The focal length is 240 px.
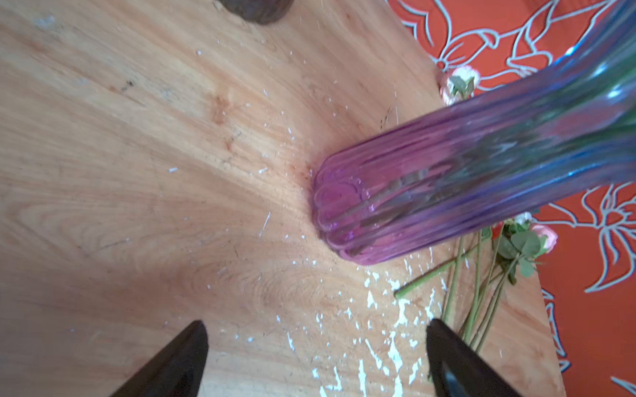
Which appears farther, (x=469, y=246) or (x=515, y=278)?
(x=515, y=278)

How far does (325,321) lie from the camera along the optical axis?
0.680ft

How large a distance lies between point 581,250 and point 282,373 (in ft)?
2.715

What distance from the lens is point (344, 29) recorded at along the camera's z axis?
1.149 feet

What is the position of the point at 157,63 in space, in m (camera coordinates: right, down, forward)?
(-0.118, -0.093, 0.175)

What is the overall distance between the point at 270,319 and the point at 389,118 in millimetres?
303

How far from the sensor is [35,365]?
0.358 feet

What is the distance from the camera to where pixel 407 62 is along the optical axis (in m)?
0.460

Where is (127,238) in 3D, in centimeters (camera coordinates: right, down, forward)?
(-11.0, 2.2, 14.0)

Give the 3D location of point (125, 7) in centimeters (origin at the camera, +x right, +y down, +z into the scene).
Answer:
(-13.9, -12.9, 17.1)

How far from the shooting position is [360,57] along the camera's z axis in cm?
35.9

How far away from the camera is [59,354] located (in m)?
0.114

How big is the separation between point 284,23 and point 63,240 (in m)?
0.271

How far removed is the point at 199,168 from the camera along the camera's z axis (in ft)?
0.575

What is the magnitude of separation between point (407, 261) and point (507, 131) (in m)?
0.201

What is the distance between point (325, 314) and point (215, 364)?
9.1 cm

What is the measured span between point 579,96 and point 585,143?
0.063 feet

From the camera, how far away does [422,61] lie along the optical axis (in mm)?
510

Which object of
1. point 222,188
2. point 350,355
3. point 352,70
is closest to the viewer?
point 222,188

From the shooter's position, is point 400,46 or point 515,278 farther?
point 515,278

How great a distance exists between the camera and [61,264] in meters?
0.121

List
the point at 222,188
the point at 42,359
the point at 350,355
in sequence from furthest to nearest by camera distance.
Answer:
the point at 350,355 > the point at 222,188 > the point at 42,359

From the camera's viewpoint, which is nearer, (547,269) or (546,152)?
(546,152)
